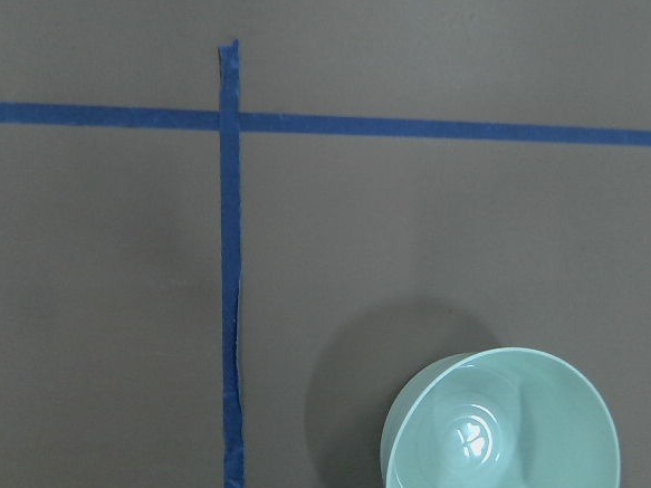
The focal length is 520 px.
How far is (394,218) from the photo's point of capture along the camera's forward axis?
0.899ft

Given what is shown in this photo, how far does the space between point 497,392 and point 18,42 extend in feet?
0.949

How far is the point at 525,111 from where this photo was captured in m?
0.291

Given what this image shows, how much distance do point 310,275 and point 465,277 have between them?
0.085 metres

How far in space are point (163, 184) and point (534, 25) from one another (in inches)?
8.78

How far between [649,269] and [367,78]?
20.1 cm

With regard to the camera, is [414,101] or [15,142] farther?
[414,101]

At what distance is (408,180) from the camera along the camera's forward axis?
0.276 meters

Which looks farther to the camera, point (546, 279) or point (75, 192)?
point (546, 279)

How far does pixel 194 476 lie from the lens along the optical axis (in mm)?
251

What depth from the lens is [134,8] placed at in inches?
9.90

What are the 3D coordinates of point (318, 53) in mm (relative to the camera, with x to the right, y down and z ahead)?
(-3, -98, 269)

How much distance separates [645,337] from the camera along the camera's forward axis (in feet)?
0.993

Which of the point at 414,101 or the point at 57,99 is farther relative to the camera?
the point at 414,101

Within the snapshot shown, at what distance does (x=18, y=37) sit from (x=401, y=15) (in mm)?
187

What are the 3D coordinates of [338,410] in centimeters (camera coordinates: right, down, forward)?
(0.7, 8.5, 26.6)

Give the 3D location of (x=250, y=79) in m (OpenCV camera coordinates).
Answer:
(-0.037, -0.082, 0.261)

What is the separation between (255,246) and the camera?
0.259m

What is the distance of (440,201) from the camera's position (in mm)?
279

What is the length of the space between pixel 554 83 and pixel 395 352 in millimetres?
178

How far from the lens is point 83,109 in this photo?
0.246 meters
